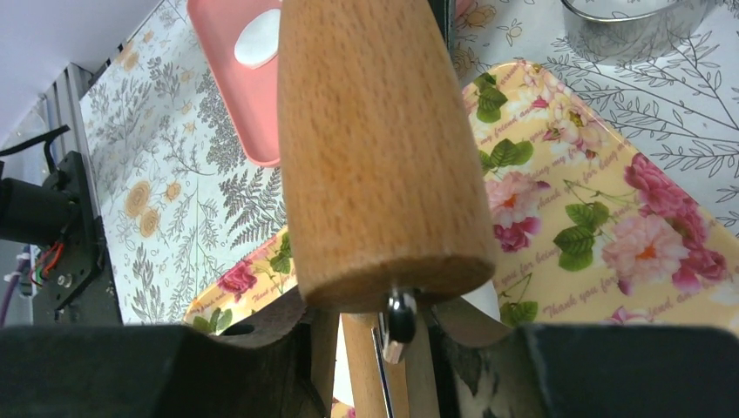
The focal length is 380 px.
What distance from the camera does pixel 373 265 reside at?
6.8cm

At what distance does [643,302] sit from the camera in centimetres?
16.5

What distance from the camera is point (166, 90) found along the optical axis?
1.379ft

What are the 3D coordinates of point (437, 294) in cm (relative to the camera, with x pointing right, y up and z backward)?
(1.5, -1.9, -8.7)

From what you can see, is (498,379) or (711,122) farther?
(711,122)

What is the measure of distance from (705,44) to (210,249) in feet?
1.129

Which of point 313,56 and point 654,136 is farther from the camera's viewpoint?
point 654,136

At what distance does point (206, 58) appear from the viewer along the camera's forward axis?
1.313 ft

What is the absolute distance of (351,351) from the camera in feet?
0.451

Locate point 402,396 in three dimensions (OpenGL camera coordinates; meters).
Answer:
(0.010, -0.060, -0.123)

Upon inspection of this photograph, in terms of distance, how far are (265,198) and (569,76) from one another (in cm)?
22.4

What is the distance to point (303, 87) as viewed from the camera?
8.1 cm

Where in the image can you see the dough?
(481, 302)

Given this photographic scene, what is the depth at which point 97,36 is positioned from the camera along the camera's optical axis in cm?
57.7

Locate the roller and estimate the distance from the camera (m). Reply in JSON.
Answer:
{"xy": [375, 148], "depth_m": 0.073}

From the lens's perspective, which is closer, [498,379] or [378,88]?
[498,379]

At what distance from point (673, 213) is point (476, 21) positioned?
0.170 metres

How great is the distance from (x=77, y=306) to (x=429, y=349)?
1.430 ft

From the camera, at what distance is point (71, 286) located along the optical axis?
0.375m
